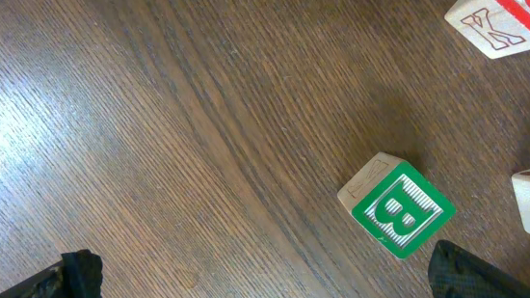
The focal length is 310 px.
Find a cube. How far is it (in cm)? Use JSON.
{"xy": [391, 199], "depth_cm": 15.7}
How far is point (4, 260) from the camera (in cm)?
20.8
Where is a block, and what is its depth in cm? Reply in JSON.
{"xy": [507, 13], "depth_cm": 14.5}
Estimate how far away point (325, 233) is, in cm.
19.0
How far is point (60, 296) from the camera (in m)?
0.074
